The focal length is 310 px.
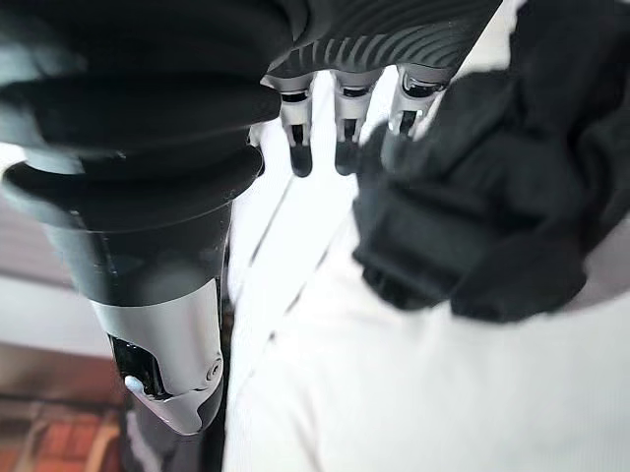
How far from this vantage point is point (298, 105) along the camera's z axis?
124mm

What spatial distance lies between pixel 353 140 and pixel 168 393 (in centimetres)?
12.8

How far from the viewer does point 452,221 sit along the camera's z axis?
29.2cm

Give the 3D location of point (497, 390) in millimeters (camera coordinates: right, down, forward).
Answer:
(181, 133, 290)

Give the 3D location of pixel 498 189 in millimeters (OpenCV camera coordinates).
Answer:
(174, -52, 279)

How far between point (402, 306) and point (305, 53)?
331 millimetres

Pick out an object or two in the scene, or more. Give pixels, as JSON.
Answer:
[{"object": "black cloth", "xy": [493, 186]}]

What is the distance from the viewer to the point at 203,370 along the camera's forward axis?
3.31 inches

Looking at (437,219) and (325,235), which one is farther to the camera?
(325,235)

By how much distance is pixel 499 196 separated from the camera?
0.911 feet

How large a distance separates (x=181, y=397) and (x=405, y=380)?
0.340 m

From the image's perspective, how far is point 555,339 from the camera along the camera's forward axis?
0.261 meters

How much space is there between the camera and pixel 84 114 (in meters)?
0.043

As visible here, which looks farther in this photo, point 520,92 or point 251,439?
point 251,439

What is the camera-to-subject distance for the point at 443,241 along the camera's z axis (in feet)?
0.966

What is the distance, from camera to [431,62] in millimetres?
90

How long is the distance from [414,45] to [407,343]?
13.64 inches

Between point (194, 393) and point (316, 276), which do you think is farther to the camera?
point (316, 276)
